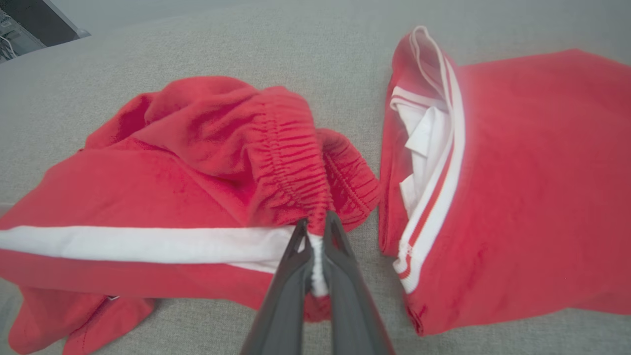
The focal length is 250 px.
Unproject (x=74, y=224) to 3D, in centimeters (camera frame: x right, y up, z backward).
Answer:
(-12.0, -2.3, -11.7)

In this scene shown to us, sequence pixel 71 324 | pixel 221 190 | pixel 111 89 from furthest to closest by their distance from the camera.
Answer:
pixel 111 89 → pixel 71 324 → pixel 221 190

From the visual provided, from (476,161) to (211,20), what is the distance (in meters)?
0.333

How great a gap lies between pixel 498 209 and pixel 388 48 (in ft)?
0.521

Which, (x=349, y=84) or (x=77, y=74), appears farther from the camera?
(x=77, y=74)

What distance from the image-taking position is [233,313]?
148 millimetres

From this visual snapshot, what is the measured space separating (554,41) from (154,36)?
1.433 feet

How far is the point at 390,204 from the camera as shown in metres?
0.149

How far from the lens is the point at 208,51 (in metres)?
0.263

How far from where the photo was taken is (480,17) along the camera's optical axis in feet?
0.725

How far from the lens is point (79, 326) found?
0.477 feet

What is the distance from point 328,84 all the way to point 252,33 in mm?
127

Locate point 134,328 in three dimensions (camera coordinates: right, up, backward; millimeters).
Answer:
(-119, -99, -155)

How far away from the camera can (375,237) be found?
151 millimetres

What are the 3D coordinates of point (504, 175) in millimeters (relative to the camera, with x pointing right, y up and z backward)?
(107, 1, -137)

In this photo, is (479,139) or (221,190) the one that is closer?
(221,190)

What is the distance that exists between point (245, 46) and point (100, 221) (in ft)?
0.694

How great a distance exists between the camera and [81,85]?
294 mm

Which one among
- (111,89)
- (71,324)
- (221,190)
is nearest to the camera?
(221,190)

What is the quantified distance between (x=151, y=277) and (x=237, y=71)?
19.0 cm

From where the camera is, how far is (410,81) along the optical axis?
6.55 inches

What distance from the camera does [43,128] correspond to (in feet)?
0.877

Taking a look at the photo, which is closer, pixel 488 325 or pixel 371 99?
pixel 488 325
